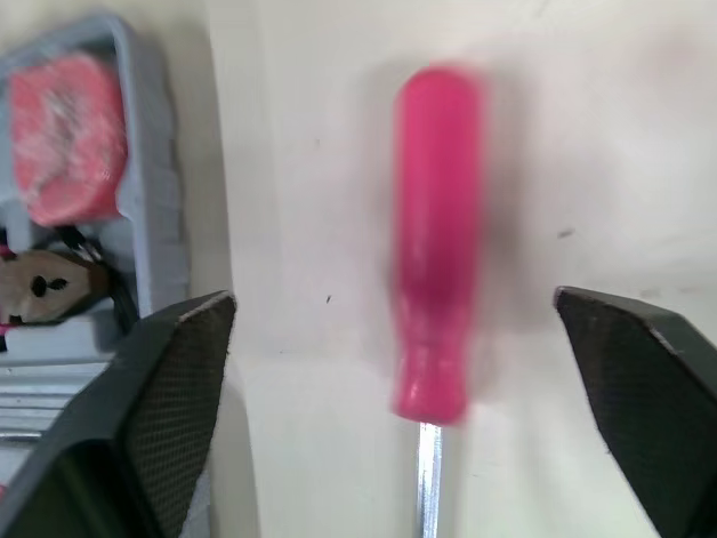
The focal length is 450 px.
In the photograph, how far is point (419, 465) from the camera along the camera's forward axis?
5.01 inches

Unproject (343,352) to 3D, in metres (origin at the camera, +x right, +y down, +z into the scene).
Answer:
(-0.005, 0.025, 0.136)

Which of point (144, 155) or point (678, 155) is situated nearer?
point (678, 155)

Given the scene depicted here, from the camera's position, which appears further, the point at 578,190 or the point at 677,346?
the point at 578,190

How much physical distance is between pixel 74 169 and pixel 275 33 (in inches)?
3.24

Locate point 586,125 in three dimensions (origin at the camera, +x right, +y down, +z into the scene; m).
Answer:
(0.055, -0.035, 0.107)

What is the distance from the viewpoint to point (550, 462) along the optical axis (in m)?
0.113

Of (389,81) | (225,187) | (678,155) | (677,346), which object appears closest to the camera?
(677,346)

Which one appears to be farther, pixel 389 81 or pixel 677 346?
pixel 389 81

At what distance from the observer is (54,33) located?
0.155m

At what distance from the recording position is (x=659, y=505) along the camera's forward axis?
2.69 inches

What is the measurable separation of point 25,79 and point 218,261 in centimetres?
10.2

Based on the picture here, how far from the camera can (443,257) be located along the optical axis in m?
0.110

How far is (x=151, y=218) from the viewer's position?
14.4cm

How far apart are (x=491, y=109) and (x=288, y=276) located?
0.077m

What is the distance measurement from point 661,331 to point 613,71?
67 millimetres

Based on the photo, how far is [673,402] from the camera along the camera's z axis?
0.211 feet

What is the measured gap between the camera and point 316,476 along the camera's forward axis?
0.462 feet

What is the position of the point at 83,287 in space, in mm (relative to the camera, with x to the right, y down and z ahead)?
(-99, 7, 158)

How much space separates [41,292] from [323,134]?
0.415 ft

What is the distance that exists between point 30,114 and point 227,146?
0.262 feet

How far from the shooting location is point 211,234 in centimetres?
15.2

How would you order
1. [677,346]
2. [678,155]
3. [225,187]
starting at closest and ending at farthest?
[677,346], [678,155], [225,187]
